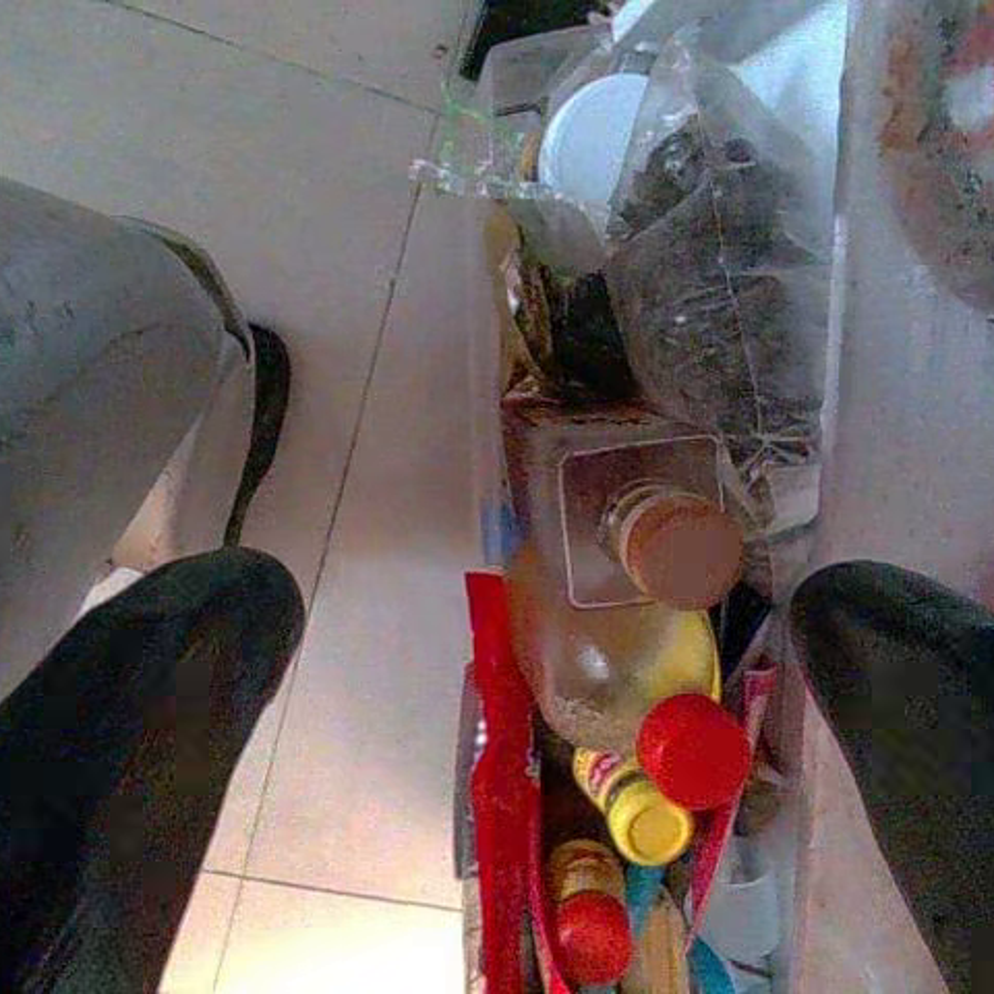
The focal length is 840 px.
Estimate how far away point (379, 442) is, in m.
0.613
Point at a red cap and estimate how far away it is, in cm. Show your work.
Pixel: (692, 750)
Endpoints: (659, 787), (729, 716)
Apparent size = √((729 - 659)² + (787 - 716)²) = 100 px
Actual size ≈ 3.1 cm
Depth = focal length · actual size / apparent size = 840 · 3.1 / 100 = 26.0 cm
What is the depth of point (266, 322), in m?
0.586
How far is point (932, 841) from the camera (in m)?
0.075
